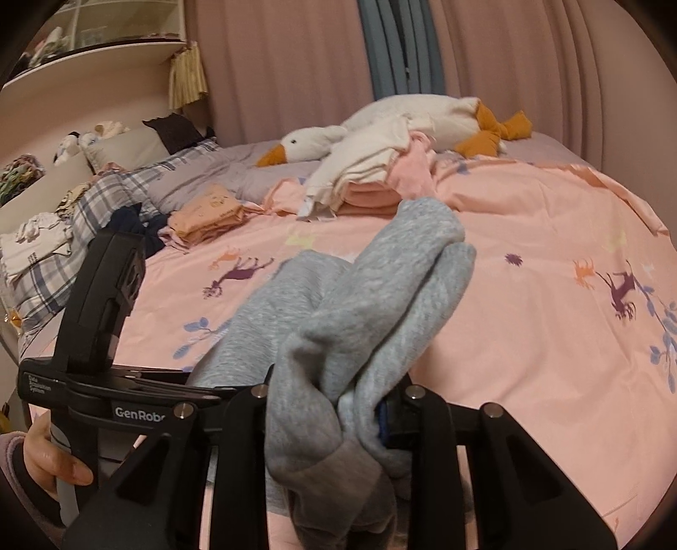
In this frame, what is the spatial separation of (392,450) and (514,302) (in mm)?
247

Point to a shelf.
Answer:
[85,64]

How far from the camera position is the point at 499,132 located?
1.873ft

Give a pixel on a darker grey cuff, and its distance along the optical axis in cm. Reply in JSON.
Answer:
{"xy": [339, 478], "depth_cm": 6.4}

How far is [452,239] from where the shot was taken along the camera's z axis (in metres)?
0.095

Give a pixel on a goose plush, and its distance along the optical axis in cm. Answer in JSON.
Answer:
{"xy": [402, 107], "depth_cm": 65.0}

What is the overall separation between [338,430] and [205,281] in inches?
15.90

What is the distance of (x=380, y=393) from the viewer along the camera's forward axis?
7.9 centimetres

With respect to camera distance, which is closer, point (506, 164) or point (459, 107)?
point (506, 164)

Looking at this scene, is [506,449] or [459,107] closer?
[506,449]

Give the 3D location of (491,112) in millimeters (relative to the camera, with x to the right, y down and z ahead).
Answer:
(446, -486, 556)

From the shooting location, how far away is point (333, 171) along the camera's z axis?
46.4cm

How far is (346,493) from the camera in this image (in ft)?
0.203

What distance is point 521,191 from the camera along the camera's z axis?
393 mm

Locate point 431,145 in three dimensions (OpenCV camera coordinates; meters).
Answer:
(0.179, -0.257, 0.439)

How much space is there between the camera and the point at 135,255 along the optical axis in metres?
0.107

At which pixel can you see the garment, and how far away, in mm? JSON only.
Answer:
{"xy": [381, 296], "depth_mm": 84}

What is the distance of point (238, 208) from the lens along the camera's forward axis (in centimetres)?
56.0

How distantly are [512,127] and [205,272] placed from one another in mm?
1130

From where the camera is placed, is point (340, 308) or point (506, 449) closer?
point (506, 449)

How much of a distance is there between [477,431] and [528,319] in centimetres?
21.9
